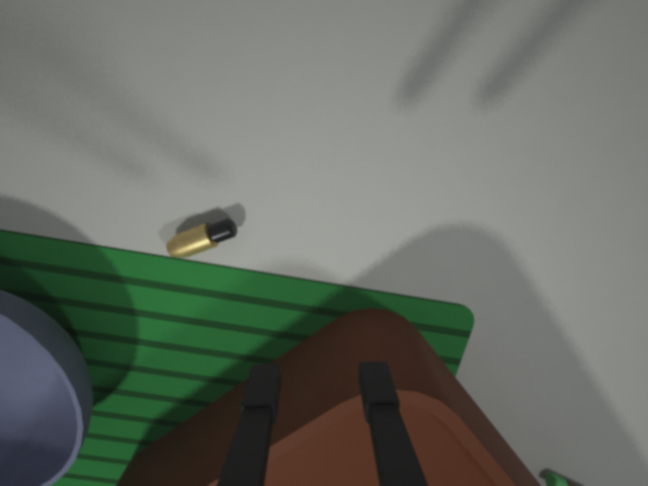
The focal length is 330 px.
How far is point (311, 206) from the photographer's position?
195 millimetres

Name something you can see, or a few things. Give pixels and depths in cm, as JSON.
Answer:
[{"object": "plug", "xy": [200, 238], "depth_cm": 18.6}]

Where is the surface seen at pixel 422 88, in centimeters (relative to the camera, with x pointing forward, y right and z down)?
(17.6, 5.2, -8.1)

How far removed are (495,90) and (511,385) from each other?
0.632 feet

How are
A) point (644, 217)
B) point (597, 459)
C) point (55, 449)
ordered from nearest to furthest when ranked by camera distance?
1. point (644, 217)
2. point (55, 449)
3. point (597, 459)

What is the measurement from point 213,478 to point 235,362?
0.072m

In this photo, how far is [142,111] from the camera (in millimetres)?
180

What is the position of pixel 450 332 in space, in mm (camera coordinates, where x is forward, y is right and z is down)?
(220, 83, 59)

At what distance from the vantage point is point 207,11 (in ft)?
0.543

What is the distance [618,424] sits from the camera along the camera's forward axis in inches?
9.60

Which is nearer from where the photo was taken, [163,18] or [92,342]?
[163,18]

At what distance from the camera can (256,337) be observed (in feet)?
0.728

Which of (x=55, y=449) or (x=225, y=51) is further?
(x=55, y=449)

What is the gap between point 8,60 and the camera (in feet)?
0.565

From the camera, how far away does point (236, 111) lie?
0.589 ft

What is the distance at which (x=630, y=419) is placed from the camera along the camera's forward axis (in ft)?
0.795

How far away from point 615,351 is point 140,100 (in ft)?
1.090

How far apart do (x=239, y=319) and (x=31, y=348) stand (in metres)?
0.139
